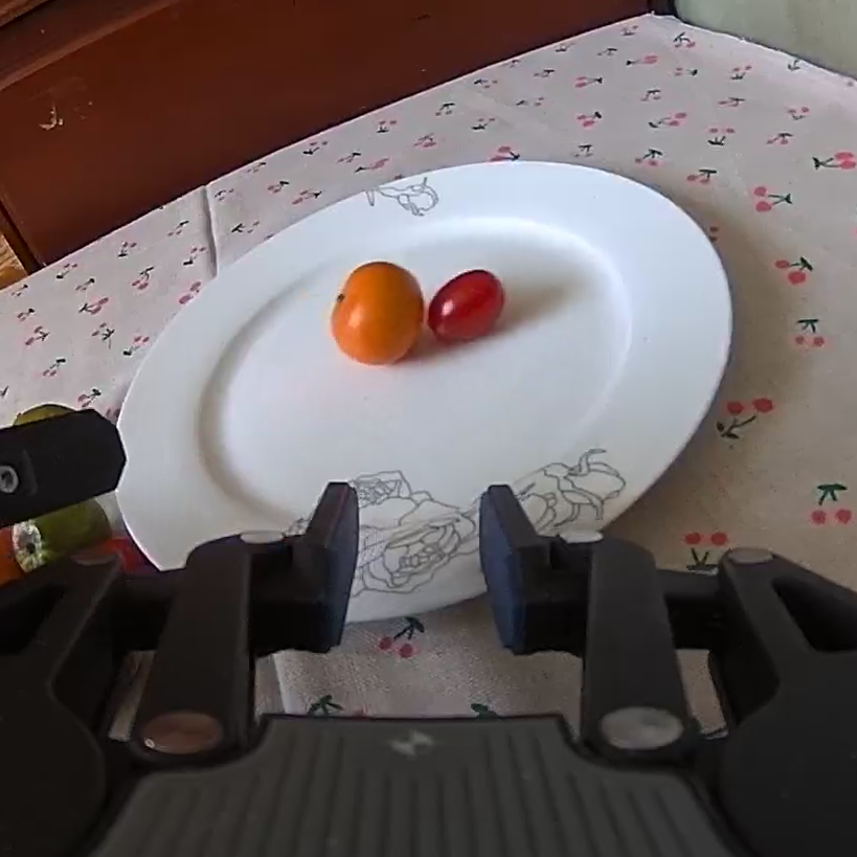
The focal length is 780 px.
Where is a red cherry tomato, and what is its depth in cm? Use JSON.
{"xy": [466, 305], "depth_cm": 24.7}
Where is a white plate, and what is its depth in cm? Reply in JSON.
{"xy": [254, 444], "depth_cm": 24.3}
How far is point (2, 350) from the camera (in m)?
0.368
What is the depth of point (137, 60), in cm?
41.5
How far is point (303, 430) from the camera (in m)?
0.242
